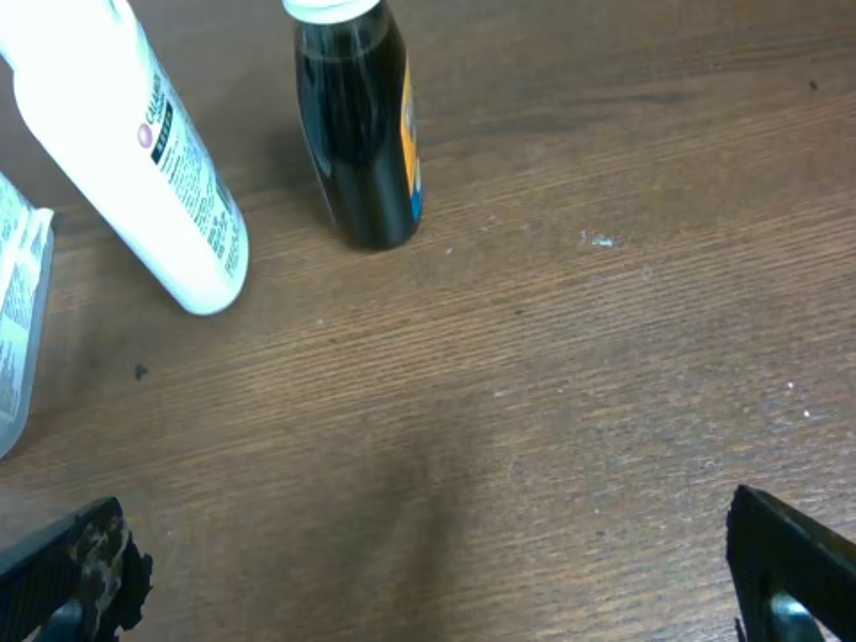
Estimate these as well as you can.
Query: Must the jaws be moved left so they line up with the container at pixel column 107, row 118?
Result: Yep.
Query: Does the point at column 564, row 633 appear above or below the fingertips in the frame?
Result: Below.
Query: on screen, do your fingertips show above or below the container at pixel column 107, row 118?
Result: Below.
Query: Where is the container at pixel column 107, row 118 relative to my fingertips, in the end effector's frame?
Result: Left by 7.6 centimetres, up by 5.7 centimetres, forward by 8.3 centimetres.
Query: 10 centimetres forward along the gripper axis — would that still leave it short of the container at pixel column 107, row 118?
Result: Nope.
